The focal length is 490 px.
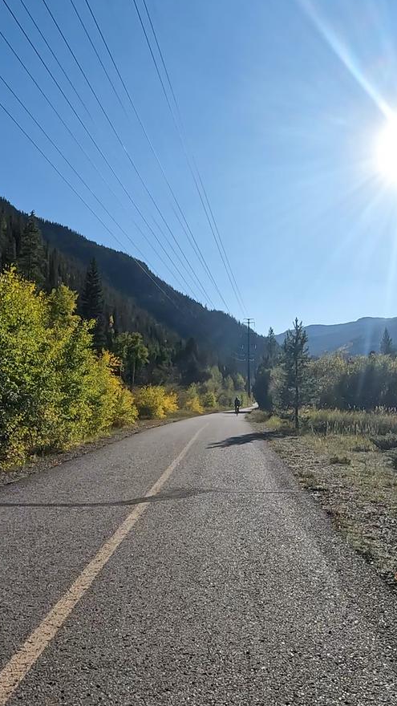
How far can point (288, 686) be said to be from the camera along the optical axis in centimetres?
260

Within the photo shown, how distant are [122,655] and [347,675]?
1285 millimetres

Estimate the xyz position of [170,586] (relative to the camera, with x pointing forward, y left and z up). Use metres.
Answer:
(4.03, 0.23, -1.89)

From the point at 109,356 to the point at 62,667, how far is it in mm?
27929

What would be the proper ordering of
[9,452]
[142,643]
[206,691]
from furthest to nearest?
[9,452], [142,643], [206,691]

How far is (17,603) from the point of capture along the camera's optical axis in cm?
366

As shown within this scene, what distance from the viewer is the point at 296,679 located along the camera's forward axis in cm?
268

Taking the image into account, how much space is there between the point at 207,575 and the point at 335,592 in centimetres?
107

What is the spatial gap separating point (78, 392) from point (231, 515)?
992 centimetres

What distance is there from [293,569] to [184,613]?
1324mm

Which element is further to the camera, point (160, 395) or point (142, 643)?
point (160, 395)

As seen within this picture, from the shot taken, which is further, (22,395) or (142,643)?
(22,395)

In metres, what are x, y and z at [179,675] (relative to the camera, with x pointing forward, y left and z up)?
(2.74, 0.10, -1.76)

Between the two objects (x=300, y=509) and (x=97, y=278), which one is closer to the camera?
(x=300, y=509)

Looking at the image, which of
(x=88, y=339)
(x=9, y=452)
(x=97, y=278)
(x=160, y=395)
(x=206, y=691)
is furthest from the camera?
(x=97, y=278)

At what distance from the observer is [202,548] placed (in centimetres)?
502

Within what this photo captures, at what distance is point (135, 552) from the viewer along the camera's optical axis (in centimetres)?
485

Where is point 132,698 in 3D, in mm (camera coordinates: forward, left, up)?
(2503, 325, -1717)

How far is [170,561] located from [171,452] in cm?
912

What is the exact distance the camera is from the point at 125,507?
6.80m

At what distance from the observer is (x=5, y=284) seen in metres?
11.6

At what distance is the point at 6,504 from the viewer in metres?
7.11

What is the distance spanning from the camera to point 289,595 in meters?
3.85
